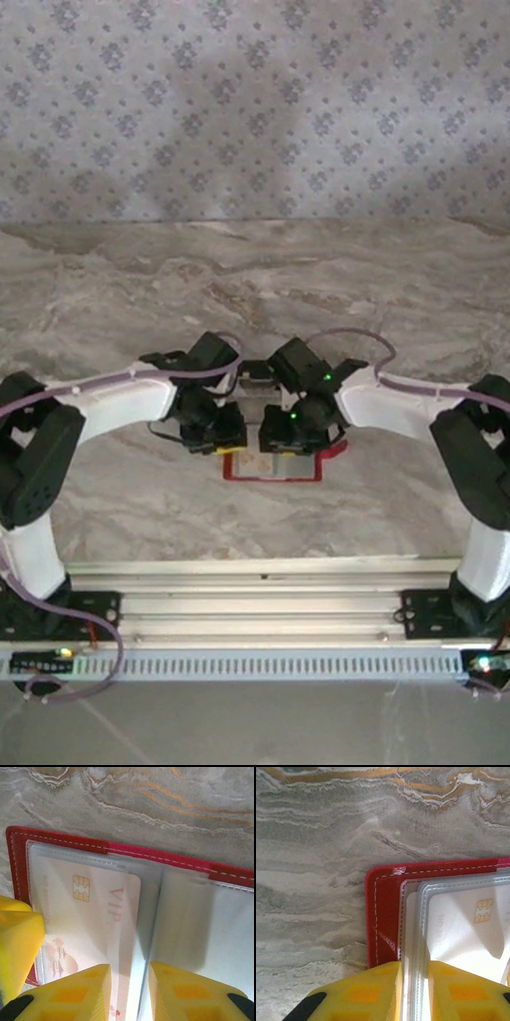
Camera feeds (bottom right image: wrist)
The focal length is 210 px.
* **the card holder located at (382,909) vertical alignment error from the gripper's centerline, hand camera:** Up by 3 centimeters.
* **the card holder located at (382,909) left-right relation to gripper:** Left.
